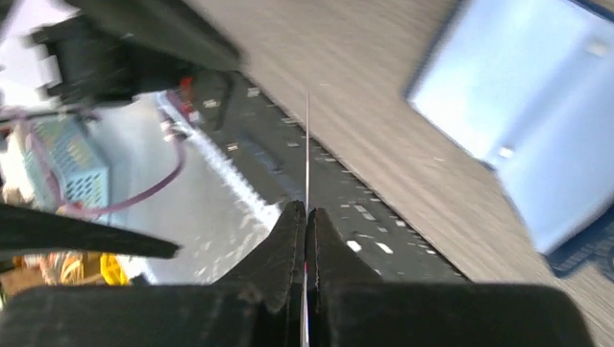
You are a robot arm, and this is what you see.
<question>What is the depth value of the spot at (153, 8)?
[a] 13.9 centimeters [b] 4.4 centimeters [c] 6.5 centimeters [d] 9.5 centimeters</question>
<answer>[a]</answer>
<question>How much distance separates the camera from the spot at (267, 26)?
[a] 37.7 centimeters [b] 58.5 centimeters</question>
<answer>[a]</answer>
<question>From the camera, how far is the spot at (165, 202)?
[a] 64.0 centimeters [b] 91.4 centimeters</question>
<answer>[a]</answer>
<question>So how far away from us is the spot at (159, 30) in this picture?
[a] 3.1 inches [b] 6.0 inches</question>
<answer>[b]</answer>
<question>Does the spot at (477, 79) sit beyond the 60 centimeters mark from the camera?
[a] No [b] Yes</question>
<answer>[a]</answer>
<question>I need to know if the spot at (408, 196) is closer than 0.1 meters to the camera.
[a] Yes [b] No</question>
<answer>[b]</answer>
